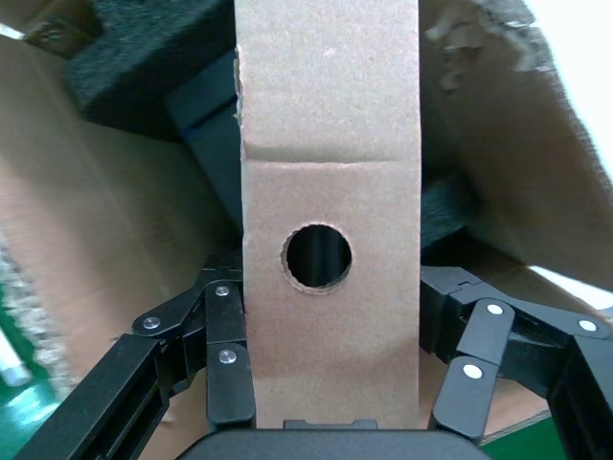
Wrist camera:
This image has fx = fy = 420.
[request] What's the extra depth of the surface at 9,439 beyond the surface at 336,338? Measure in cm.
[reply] 110.2 cm
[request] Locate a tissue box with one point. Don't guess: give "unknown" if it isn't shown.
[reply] unknown
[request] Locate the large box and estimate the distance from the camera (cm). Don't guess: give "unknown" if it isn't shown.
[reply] 21,192, 26.4 cm
